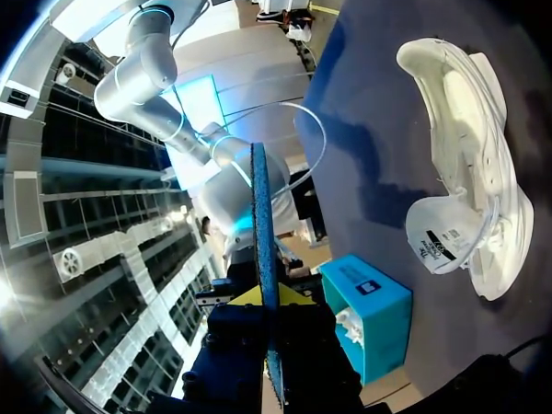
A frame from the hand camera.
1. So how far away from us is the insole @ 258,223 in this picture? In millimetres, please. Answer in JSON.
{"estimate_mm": 92}
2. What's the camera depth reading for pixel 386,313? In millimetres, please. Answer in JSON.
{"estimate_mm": 329}
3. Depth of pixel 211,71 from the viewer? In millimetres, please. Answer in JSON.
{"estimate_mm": 1878}
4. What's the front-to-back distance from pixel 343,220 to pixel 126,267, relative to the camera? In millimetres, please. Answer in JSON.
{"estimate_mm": 2949}
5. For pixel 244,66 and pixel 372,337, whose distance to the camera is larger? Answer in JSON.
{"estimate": "pixel 244,66"}
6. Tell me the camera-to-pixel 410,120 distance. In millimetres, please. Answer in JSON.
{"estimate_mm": 242}
